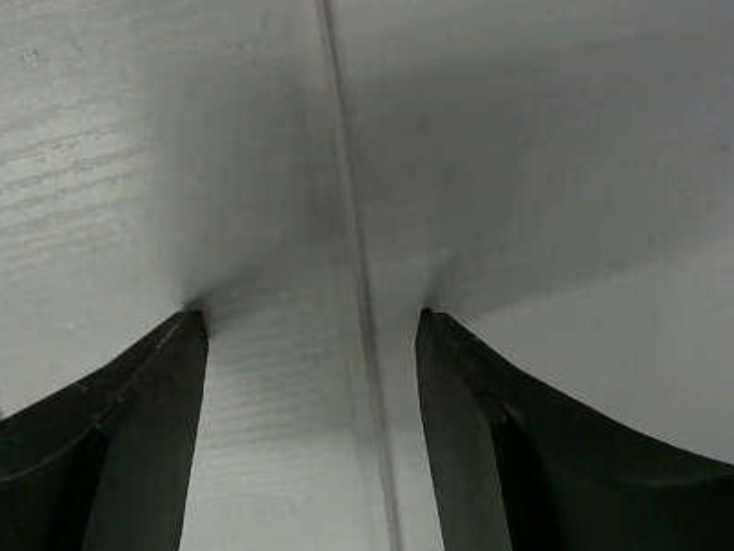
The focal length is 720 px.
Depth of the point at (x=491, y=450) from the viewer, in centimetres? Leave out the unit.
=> 8.4
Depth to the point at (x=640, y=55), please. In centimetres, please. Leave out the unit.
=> 11.8
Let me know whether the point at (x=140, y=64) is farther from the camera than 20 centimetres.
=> no
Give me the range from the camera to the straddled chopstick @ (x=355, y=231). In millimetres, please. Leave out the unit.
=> 136
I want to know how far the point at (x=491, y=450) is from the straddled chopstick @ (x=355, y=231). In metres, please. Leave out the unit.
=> 0.061
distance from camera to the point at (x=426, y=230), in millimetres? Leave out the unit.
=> 137
